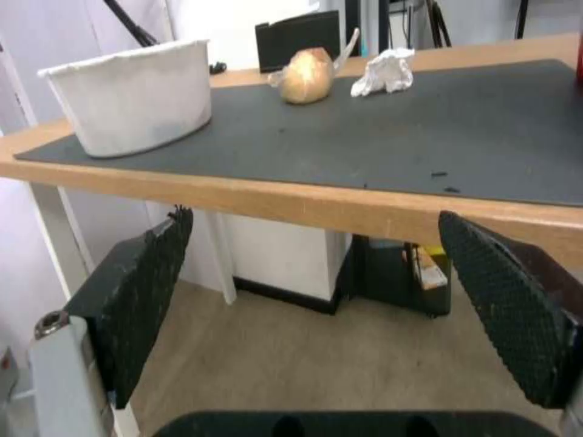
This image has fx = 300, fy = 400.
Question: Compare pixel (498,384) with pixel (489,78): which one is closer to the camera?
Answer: Pixel (489,78)

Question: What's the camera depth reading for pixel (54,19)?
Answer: Approximately 105.2 centimeters

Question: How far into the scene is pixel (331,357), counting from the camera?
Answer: Approximately 109.7 centimeters

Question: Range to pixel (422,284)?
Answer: Approximately 125.3 centimeters

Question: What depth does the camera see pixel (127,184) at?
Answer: Approximately 36.6 centimeters

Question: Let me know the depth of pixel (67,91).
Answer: Approximately 37.8 centimeters

